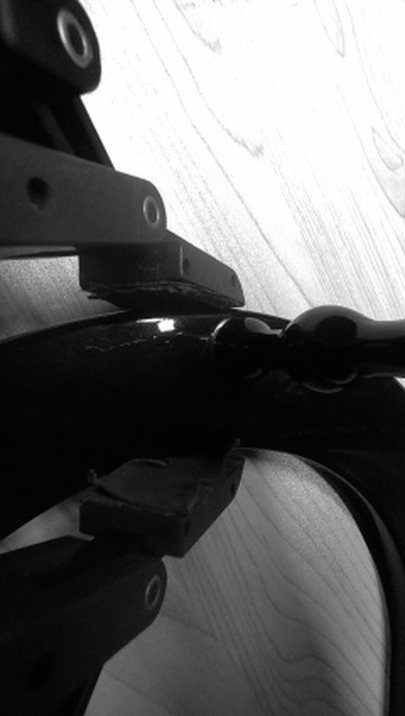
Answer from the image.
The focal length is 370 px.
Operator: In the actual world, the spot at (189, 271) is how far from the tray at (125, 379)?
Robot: Approximately 3.2 centimetres
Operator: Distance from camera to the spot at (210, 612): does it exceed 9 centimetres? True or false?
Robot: True
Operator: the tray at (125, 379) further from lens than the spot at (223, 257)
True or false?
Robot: False
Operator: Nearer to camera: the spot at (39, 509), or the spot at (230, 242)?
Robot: The spot at (39, 509)
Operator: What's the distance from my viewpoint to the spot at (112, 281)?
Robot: Approximately 7.7 centimetres
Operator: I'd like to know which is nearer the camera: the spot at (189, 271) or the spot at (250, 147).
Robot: The spot at (189, 271)
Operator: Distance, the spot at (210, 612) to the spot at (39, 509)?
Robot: Approximately 6.9 centimetres
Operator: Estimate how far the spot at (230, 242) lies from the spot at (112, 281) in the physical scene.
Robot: Approximately 5.8 centimetres
